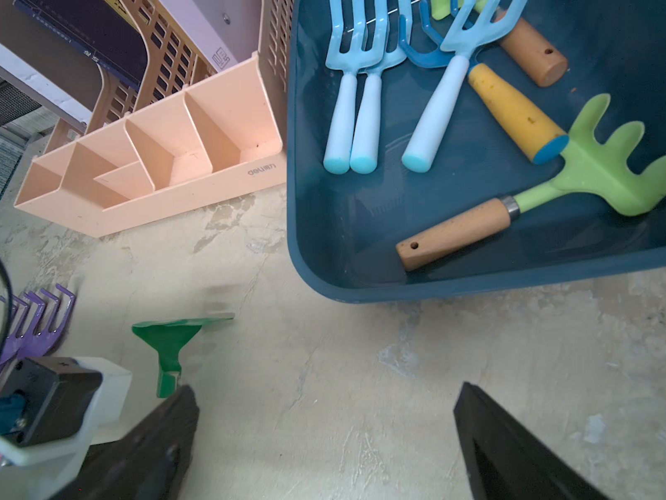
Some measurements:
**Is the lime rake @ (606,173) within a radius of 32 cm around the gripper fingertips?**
Yes

